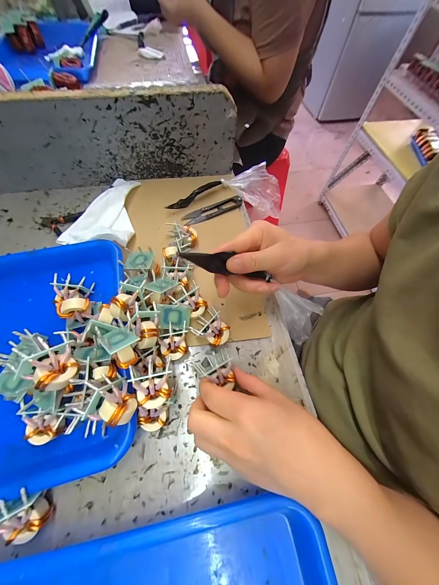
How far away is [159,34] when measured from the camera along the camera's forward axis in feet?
2.156

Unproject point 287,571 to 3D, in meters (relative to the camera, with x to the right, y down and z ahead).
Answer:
(0.054, 0.221, 0.171)

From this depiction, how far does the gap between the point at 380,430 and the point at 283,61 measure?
0.761 metres

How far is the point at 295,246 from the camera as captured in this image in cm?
22.3

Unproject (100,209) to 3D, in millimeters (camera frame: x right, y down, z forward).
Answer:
(-179, -126, 324)

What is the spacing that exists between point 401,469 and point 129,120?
1.737ft

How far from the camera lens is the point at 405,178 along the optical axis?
0.938m

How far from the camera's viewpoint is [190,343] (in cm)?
25.9

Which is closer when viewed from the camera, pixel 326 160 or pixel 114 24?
pixel 114 24

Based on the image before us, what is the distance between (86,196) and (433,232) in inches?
18.18

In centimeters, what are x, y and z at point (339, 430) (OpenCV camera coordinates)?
(16.3, 18.8, 29.2)

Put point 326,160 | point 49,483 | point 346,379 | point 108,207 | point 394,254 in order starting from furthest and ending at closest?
point 326,160 > point 108,207 > point 346,379 > point 394,254 > point 49,483

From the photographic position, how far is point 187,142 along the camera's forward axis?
341 millimetres

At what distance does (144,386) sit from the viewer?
0.196 metres

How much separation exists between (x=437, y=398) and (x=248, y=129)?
2.355ft

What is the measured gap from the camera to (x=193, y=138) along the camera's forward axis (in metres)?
0.336

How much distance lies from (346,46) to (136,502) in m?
2.274

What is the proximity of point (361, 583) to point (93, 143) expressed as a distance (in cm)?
56.3

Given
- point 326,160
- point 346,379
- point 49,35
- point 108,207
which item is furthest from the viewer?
point 326,160

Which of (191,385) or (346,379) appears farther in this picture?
(346,379)

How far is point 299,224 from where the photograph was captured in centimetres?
131.2

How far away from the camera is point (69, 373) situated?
0.589ft

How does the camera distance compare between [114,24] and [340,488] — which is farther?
[114,24]
